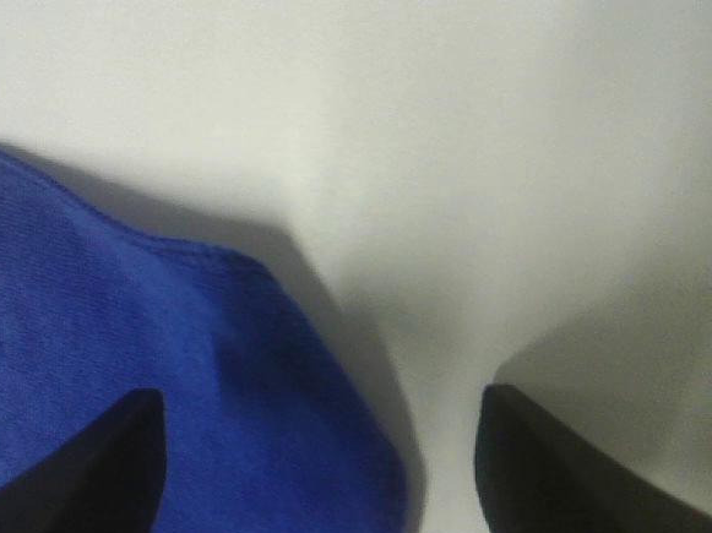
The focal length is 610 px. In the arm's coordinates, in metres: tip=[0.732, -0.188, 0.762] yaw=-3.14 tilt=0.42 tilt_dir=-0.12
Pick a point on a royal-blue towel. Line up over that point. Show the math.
Royal-blue towel: pixel (63, 309)
Spot straight below the gripper: (346, 398)
Offset right in the picture ≈ -0.079 m
Offset up in the picture ≈ 0.007 m
Picture right, in the arm's axes = (cos(yaw), sin(yaw)) = (cos(-3.14), sin(-3.14)) = (-1.000, -0.002)
Picture up, in the arm's axes = (-sin(yaw), cos(yaw)) = (0.002, -1.000)
Move = offset right × picture right + offset up × picture up = -0.079 × (-1.000, -0.002) + 0.007 × (0.002, -1.000) = (0.079, -0.007) m
Goal = tip + move = (0.732, -0.188) + (0.079, -0.007) = (0.811, -0.195) m
Length of the move = √(0.079² + (-0.007)²) = 0.079 m
Lined up before the move (within 0.02 m)? 0.079 ≥ 0.02, so no
